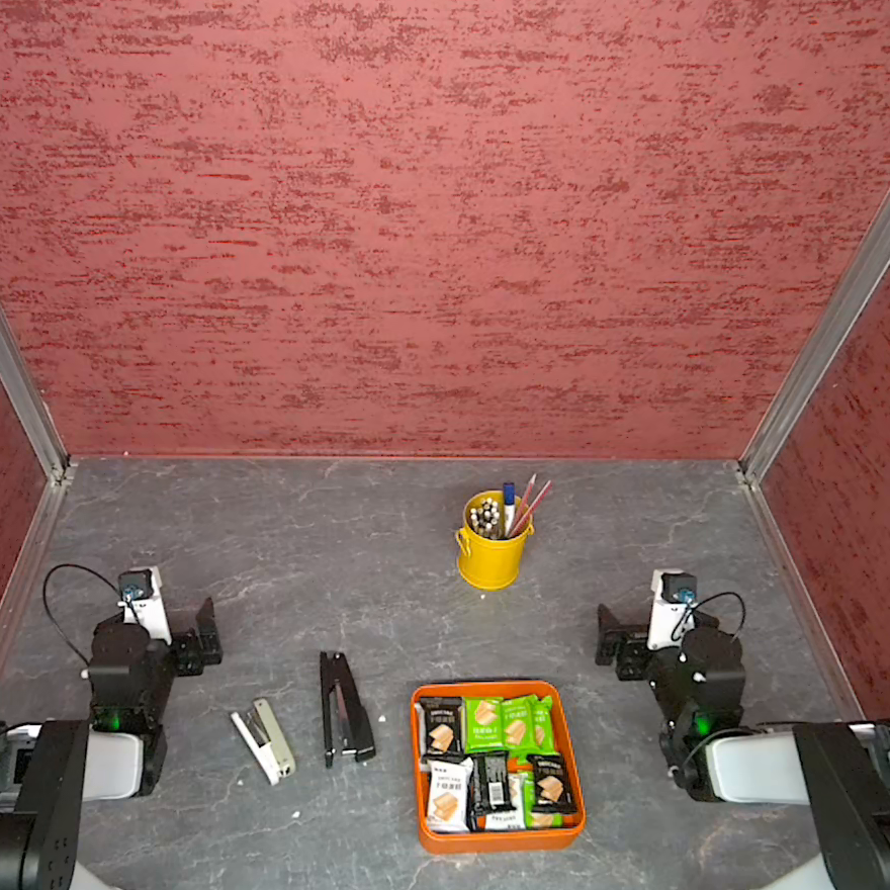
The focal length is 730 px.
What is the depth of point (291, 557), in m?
1.109
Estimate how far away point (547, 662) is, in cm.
99.7
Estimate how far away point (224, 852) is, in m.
0.840
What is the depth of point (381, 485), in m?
1.201
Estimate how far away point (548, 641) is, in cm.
101.8
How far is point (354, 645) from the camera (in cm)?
101.4
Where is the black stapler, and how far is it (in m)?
(348, 727), 0.911 m
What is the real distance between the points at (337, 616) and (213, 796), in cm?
29.1
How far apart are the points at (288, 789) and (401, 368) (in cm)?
62.7
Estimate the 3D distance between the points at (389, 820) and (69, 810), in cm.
46.0
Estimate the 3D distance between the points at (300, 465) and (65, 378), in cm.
39.6
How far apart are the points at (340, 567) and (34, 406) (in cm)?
54.9
